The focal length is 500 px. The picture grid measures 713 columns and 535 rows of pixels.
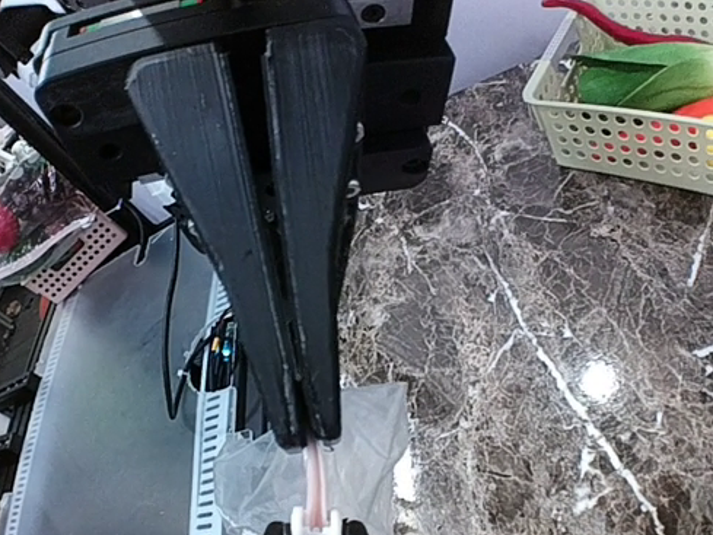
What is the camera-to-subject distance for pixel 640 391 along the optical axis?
0.290 metres

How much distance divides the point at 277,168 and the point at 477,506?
289mm

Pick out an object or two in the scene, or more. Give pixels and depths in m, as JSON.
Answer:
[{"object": "zipper", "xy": [321, 475], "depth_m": 0.094}]

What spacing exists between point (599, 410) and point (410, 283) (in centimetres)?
20.1

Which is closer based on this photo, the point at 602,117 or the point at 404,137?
the point at 404,137

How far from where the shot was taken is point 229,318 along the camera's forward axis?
53.4 centimetres

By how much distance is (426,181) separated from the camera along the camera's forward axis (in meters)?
0.515

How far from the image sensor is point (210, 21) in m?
0.093

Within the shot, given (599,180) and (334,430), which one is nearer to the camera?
(334,430)

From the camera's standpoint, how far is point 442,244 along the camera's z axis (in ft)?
1.483

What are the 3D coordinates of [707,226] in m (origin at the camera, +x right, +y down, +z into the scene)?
(0.278, -0.035, 0.329)

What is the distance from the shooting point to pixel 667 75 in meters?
0.346

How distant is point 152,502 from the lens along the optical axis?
42.1 centimetres

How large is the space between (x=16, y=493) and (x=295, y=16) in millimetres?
732

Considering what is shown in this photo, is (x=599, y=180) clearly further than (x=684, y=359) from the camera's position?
Yes

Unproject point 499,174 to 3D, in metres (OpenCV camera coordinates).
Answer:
(0.140, -0.091, 0.471)

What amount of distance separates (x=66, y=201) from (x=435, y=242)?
1.857ft

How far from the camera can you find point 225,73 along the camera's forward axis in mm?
87
